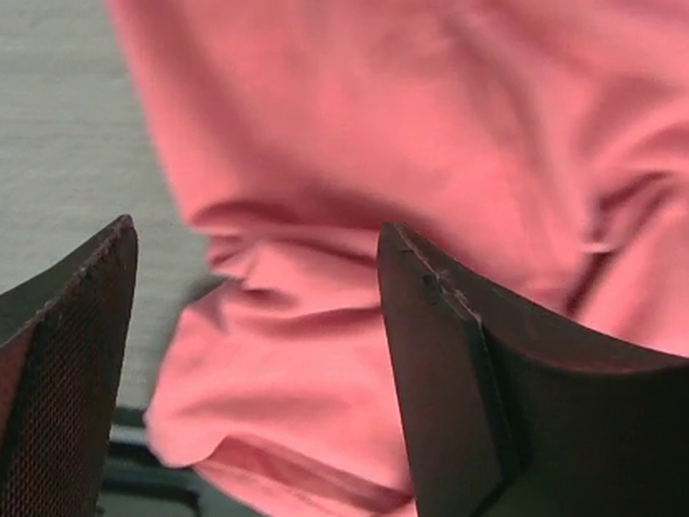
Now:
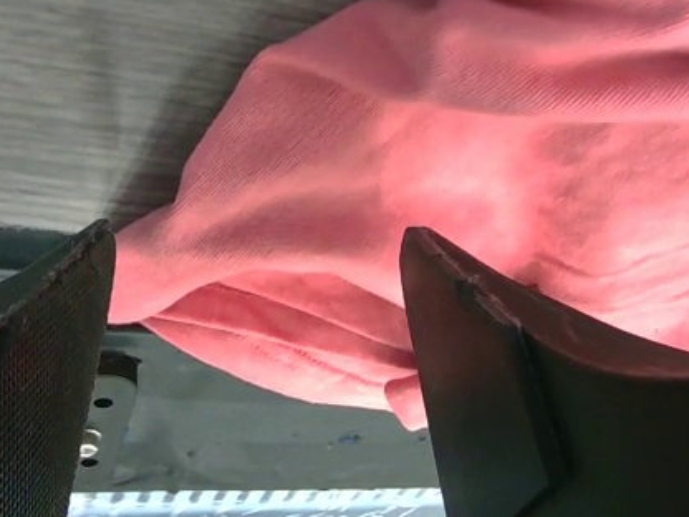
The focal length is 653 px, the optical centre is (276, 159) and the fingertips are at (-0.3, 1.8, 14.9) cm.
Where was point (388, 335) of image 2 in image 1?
[354, 485]
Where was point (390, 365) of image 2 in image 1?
[361, 509]
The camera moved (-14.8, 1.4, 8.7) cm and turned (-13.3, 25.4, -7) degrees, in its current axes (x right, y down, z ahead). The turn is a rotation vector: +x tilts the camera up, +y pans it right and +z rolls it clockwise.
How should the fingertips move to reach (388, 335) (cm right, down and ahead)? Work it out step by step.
In image 1: (354, 485)
Lens distortion: small
Corrected for the turn = (354, 485) rotated by (13.3, -25.4, 7) degrees = (30, 313)
Disparity in x = 30 - 388 = -358 px
Pixels from centre = 30 - 276 = -246 px
Depth = (focal length · move right - pixels from centre · move ahead) / disparity = (653 · (-14.8) - (-246) · 8.7) / (-358) = (-9664.4 - (-2140.2)) / (-358) = -7524.2 / (-358) = 21.0 cm
Right of the camera = (x - centre x) · depth / focal length = (388 - 276) · 21.0 / 653 = 3.6 cm
Down from the camera = (y - centre y) · depth / focal length = (335 - 159) · 21.0 / 653 = 5.7 cm
From the fingertips = (right, down, depth) - fingertips = (3.6, 5.7, 21.0) - (-0.3, 1.8, 14.9) = (3.9, 3.9, 6.1) cm
Between the fingers? no
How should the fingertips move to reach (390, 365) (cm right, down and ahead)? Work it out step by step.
In image 1: (361, 509)
Lens distortion: small
Corrected for the turn = (361, 509) rotated by (13.3, -25.4, 7) degrees = (35, 334)
Disparity in x = 35 - 390 = -355 px
Pixels from centre = 35 - 276 = -241 px
Depth = (focal length · move right - pixels from centre · move ahead) / disparity = (653 · (-14.8) - (-241) · 8.7) / (-355) = (-9664.4 - (-2096.7)) / (-355) = -7567.7 / (-355) = 21.3 cm
Right of the camera = (x - centre x) · depth / focal length = (390 - 276) · 21.3 / 653 = 3.7 cm
Down from the camera = (y - centre y) · depth / focal length = (365 - 159) · 21.3 / 653 = 6.7 cm
From the fingertips = (right, down, depth) - fingertips = (3.7, 6.7, 21.3) - (-0.3, 1.8, 14.9) = (4.0, 4.9, 6.4) cm
Between the fingers? no
